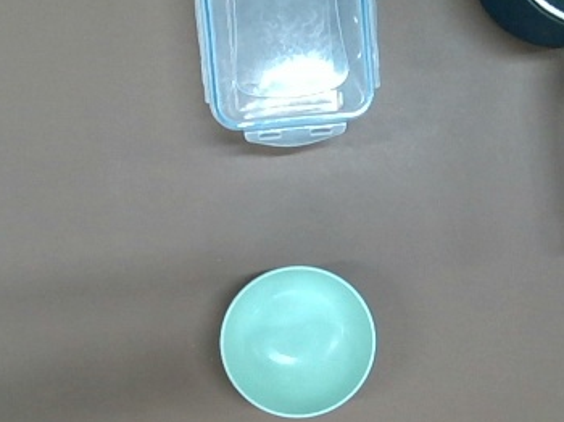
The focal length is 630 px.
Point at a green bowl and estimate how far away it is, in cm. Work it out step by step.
Position in the image: (295, 342)
Opposite edges: (243, 287), (351, 396)
Apparent size = √((351 - 243)² + (396 - 287)²) = 153 px
Real size ≈ 13.8 cm
Distance from the camera = focal length × real size / apparent size = 630 × 13.8 / 153 = 56.8 cm
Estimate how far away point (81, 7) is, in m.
0.55
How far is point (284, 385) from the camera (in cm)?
57.6
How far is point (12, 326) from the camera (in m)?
0.58
